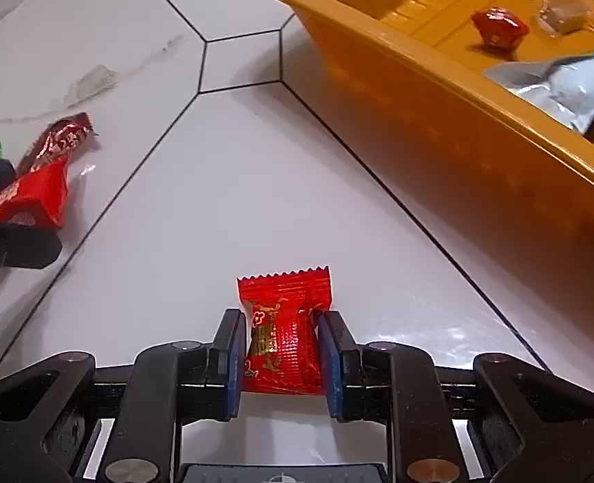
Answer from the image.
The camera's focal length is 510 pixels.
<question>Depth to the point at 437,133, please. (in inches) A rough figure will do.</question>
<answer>8 in</answer>
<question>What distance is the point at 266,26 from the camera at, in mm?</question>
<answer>280 mm</answer>
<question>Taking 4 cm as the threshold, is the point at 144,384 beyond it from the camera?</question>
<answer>yes</answer>
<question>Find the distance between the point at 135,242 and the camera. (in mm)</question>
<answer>218 mm</answer>
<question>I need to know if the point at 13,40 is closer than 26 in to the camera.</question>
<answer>yes</answer>
